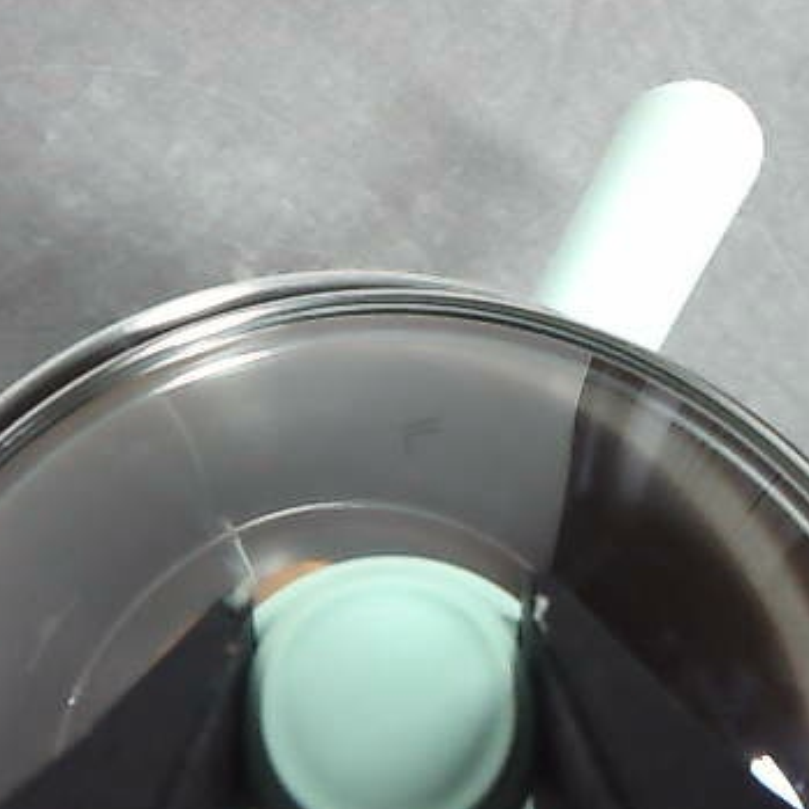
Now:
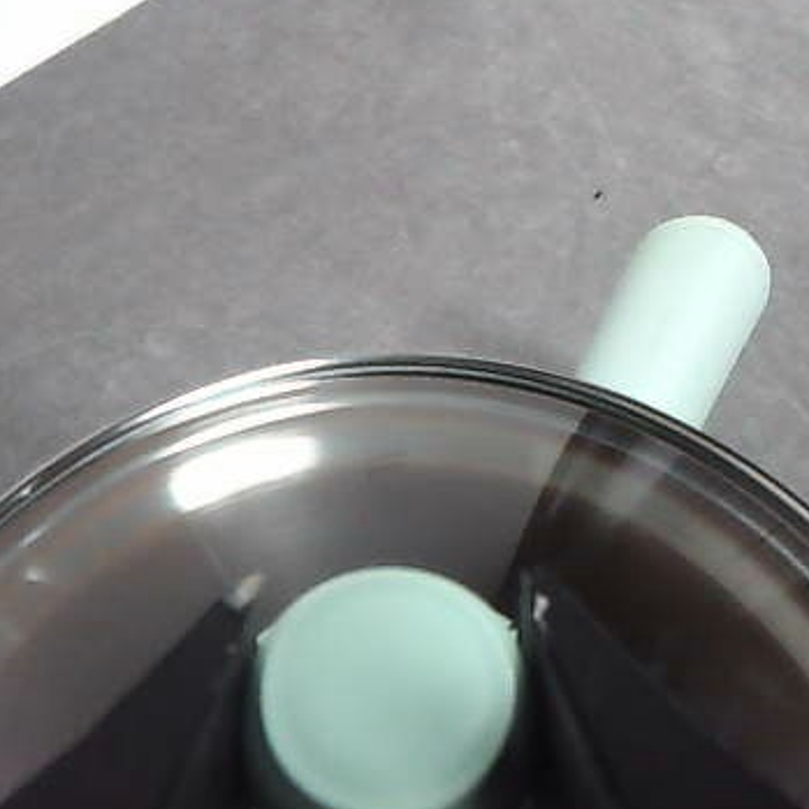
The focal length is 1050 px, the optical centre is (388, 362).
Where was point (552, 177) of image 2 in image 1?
out of view
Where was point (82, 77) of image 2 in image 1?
out of view
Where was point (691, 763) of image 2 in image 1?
on the gripper
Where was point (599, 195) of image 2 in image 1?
out of view
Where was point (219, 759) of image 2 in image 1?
on the gripper
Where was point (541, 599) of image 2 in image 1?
on the gripper
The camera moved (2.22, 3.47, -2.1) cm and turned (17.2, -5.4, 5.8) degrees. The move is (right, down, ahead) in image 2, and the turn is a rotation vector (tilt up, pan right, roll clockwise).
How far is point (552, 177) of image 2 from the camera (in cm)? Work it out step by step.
In image 1: out of view, so can't triangulate
Estimated depth ≈ 44.9 cm
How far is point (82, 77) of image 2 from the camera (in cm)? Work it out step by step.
In image 1: out of view, so can't triangulate
Estimated depth ≈ 52.3 cm
